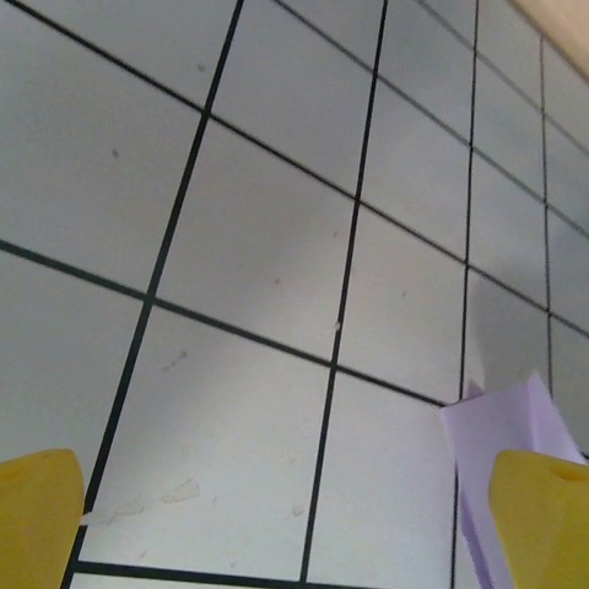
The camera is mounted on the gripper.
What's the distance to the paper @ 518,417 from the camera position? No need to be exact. Around 32 cm
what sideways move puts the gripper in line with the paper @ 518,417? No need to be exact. Right by 16 cm
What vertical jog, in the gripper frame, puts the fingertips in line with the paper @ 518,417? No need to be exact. Down by 14 cm
